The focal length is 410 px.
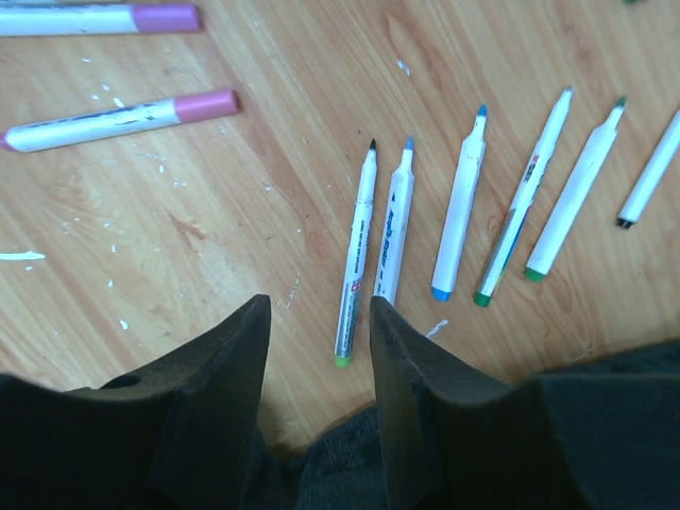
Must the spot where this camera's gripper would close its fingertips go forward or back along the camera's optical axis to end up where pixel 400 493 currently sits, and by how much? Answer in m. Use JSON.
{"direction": "back", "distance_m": 0.064}

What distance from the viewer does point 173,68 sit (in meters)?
0.215

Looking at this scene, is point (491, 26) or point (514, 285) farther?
point (514, 285)

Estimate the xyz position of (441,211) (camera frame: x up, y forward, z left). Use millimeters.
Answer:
(23, 240, -61)

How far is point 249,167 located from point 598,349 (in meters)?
0.248

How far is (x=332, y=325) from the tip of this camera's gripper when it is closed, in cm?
10.8

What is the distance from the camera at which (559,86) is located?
0.745 feet

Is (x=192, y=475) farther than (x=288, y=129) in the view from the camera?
No

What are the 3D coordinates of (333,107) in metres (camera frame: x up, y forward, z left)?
(0.078, 0.224, 0.002)

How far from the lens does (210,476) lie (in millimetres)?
81

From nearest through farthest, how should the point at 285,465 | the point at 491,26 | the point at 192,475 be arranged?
1. the point at 192,475
2. the point at 491,26
3. the point at 285,465

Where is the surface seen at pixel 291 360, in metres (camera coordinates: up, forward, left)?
(-0.068, 0.258, 0.028)

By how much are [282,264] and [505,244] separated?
0.130 m

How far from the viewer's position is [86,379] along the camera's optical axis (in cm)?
25.3

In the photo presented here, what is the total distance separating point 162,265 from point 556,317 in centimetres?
24.4

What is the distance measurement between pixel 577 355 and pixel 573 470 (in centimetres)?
28.0

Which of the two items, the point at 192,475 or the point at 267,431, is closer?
the point at 192,475

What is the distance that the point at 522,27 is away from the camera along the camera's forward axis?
219 mm

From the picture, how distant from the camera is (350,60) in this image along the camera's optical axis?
0.218m

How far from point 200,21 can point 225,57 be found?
0.069 feet

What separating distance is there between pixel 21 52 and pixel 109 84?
0.044 metres

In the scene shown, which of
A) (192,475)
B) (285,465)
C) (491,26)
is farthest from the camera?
(285,465)

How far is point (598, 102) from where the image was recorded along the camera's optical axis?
230 millimetres

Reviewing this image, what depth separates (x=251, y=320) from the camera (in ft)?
0.384

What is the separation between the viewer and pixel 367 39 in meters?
0.216

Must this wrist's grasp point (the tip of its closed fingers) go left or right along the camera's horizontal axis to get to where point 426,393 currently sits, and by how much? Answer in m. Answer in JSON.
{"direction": "right", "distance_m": 0.021}

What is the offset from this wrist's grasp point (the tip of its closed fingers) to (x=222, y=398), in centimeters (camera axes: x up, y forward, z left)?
(-1.2, -6.1, 1.8)
